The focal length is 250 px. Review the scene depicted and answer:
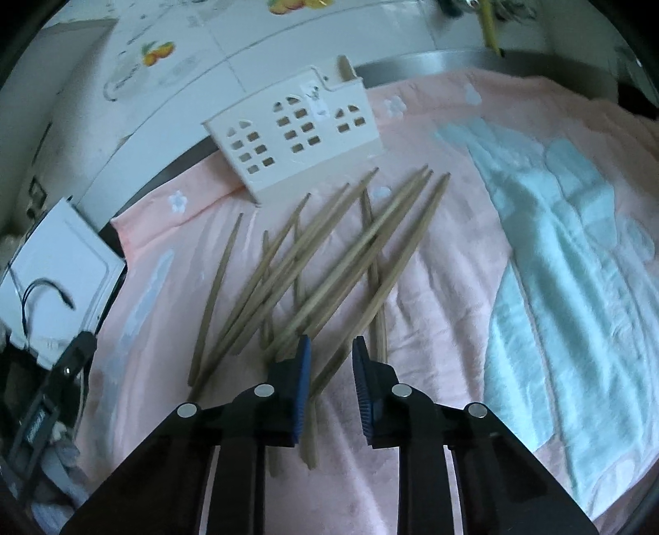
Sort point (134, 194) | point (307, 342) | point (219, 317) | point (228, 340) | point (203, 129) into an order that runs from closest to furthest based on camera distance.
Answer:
point (307, 342)
point (228, 340)
point (219, 317)
point (203, 129)
point (134, 194)

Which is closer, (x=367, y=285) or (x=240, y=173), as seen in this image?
(x=367, y=285)

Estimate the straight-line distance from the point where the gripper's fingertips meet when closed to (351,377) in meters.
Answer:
0.028

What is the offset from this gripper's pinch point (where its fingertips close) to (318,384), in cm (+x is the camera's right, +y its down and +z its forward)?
(-0.7, 2.8, 1.8)

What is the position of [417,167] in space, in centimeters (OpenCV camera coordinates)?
(10.0, -12.6, 25.1)

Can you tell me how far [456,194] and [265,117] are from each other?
0.220 metres

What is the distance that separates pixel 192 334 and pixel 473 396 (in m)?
0.239

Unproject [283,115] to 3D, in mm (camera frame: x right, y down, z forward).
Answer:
(-52, -187, 240)

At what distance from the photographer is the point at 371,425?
0.203 ft

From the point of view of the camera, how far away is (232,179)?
1.258ft

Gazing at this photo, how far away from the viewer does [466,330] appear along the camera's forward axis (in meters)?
0.130

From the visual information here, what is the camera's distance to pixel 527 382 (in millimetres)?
96

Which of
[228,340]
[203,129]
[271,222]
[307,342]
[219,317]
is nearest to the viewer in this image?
[307,342]

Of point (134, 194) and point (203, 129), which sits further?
point (134, 194)

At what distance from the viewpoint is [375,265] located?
0.187 meters

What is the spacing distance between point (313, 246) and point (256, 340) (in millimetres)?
98

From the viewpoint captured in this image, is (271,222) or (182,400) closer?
(182,400)

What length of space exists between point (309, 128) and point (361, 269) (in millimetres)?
189

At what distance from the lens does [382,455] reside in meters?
0.106

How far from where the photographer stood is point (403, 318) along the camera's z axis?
0.152 meters

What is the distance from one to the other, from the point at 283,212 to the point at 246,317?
0.141 metres

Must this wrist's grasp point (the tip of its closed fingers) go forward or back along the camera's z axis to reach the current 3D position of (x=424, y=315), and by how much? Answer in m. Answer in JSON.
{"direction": "forward", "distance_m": 0.019}

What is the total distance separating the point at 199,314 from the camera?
0.770 ft

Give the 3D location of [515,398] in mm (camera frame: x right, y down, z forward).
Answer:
(97, 62, 94)

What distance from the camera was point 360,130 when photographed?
0.274 m

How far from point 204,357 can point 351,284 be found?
142 mm

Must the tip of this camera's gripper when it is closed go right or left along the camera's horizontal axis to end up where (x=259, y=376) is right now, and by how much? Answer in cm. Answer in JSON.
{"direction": "left", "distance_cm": 5.0}
